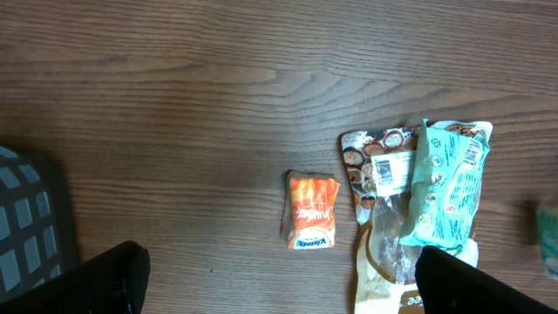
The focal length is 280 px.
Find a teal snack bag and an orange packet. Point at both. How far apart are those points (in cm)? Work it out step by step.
Teal snack bag: at (452, 148), depth ≈ 26.2 cm
Orange packet: at (312, 187), depth ≈ 27.4 cm
Offset in the image plane ≈ 13.4 cm
Depth offset = 27.4 - 26.2 = 1.2 cm
Distance = √(offset in the image plane² + depth offset²) = √(13.4² + 1.2²) = 13.5 cm
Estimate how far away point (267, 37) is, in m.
0.280
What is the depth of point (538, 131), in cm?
31.2
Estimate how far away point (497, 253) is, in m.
0.330
